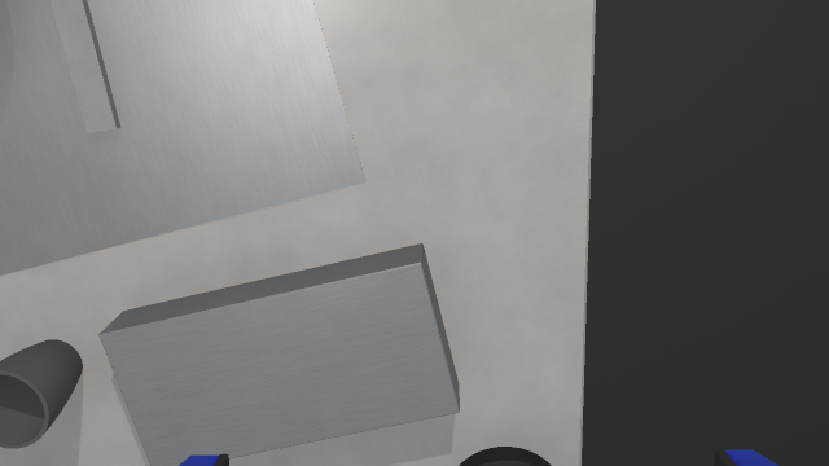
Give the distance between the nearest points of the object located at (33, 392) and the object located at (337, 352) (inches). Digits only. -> 1.4
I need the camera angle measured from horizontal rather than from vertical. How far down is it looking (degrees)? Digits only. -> 73
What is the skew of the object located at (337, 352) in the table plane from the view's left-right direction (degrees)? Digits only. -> 14
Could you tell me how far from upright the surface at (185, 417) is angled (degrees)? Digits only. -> 90
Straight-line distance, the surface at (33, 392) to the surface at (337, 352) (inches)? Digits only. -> 9.1
